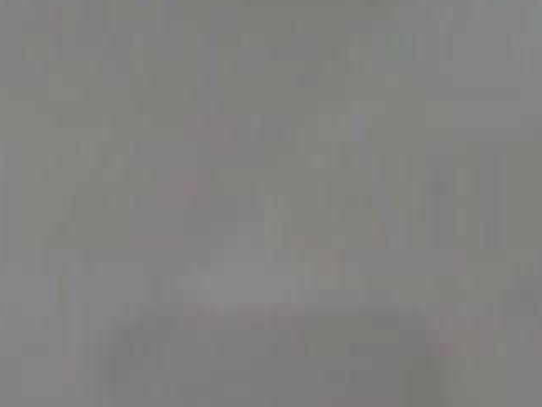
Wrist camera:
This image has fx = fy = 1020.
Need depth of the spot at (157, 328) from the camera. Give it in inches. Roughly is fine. 16 inches.
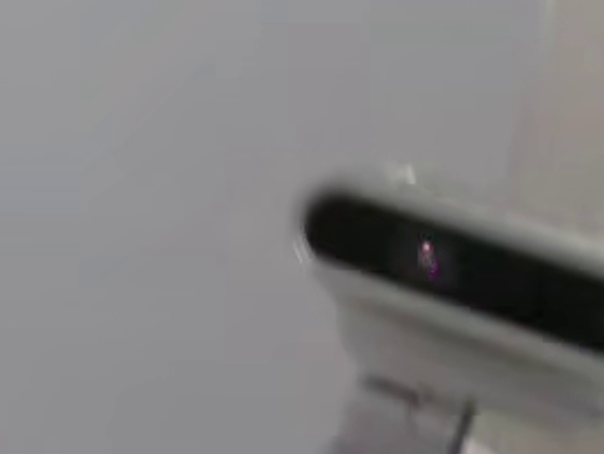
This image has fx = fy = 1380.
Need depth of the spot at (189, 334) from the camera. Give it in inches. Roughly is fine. 30 inches.
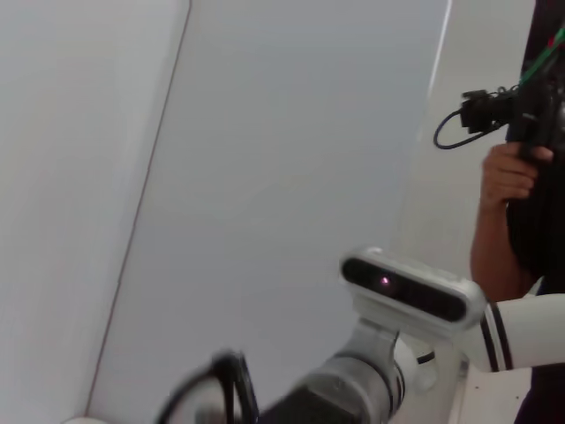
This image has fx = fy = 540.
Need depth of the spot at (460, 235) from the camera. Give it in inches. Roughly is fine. 69 inches.
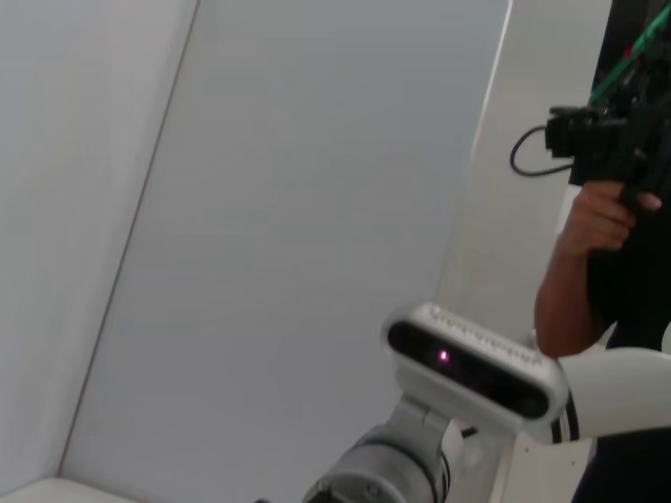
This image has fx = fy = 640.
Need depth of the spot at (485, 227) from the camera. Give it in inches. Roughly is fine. 70 inches.
